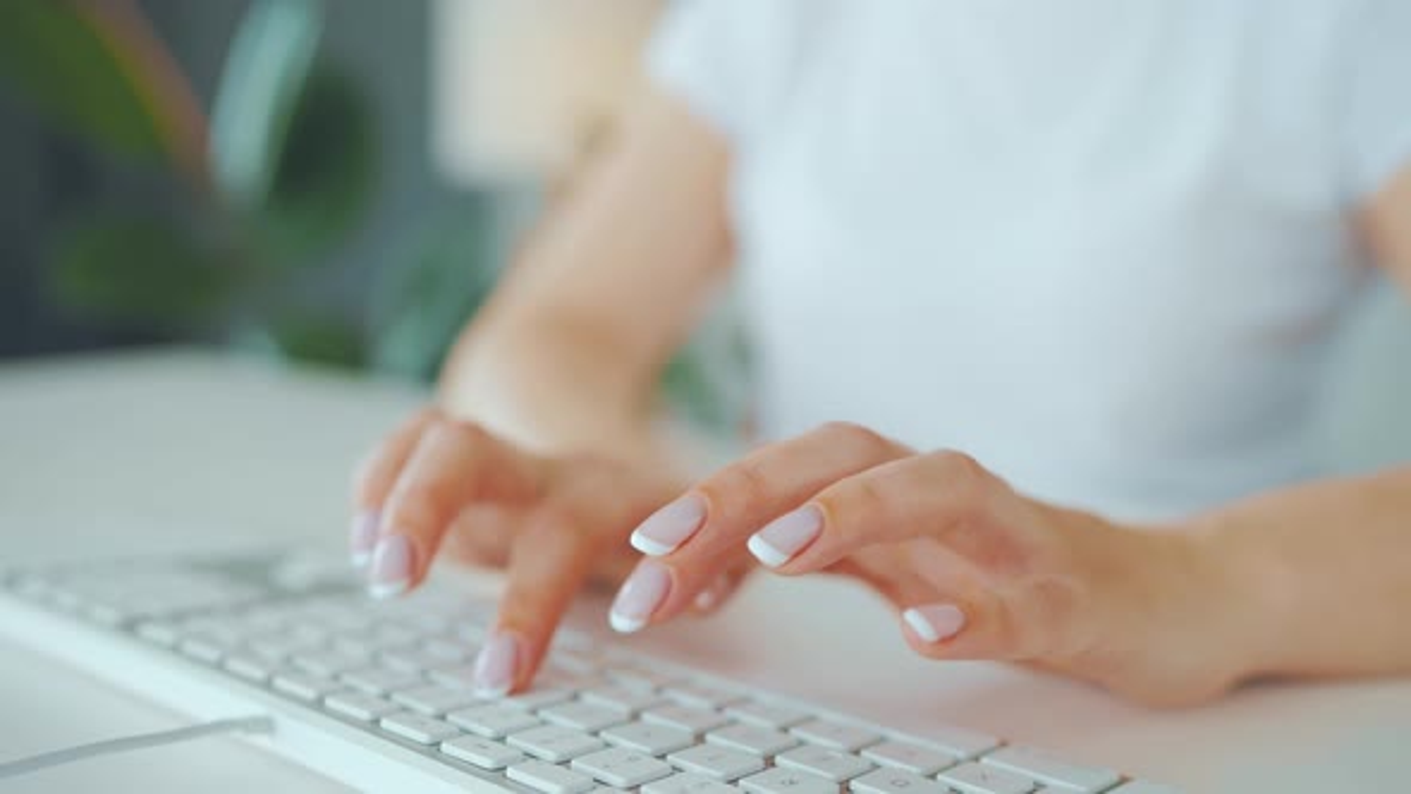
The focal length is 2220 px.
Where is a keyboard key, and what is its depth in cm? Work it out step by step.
Location: (716, 761)
Edges: (668, 759), (764, 766)
Size in the image = √((764 - 668)² + (766 - 759)²) = 96 px
Actual size ≈ 1.6 cm
Distance from the camera = focal length · actual size / size in the image = 2220 · 1.6 / 96 = 37.0 cm
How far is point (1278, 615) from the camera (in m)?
0.450
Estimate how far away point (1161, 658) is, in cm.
43.1
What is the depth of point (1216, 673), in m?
0.438
